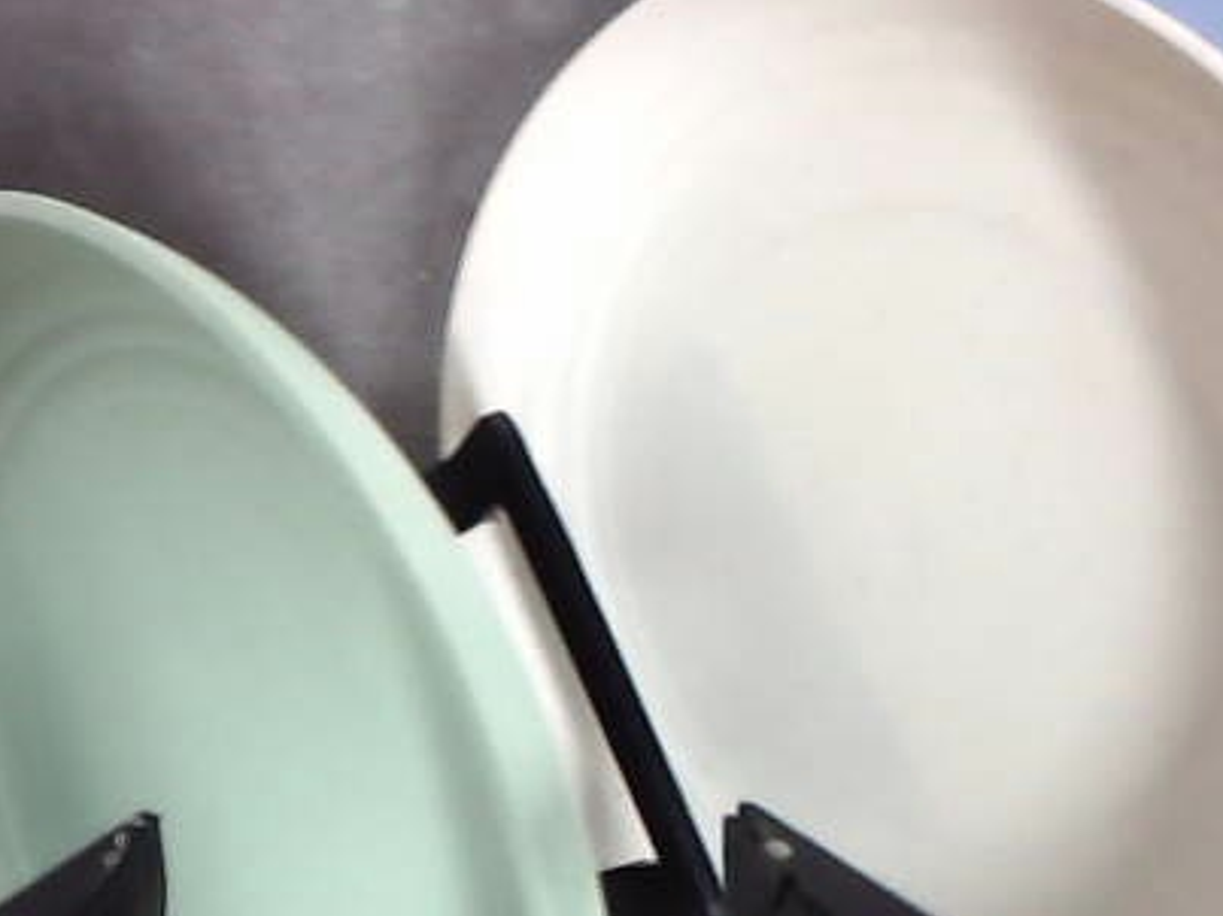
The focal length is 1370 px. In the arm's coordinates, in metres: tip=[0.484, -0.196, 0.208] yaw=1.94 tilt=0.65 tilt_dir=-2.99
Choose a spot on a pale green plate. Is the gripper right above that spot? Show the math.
Pale green plate: pixel (125, 562)
Spot straight below the gripper: (373, 892)
Error right in the image: about -0.038 m
Error up in the image: about 0.053 m
Image right, in the arm's axes = (cos(yaw), sin(yaw)) = (cos(1.94), sin(1.94)) = (-0.361, 0.933)
Image up, in the arm's axes = (-sin(yaw), cos(yaw)) = (-0.933, -0.361)
Move = error right * image right + error up * image up = -0.038 * (-0.361, 0.933) + 0.053 * (-0.933, -0.361) = (-0.036, -0.055) m
Target = tip + move = (0.484, -0.196) + (-0.036, -0.055) = (0.448, -0.251) m
Length of the move = sqrt((-0.036)^2 + (-0.055)^2) = 0.066 m
Lined up (within 0.02 m)? 0.066 >= 0.02, so no
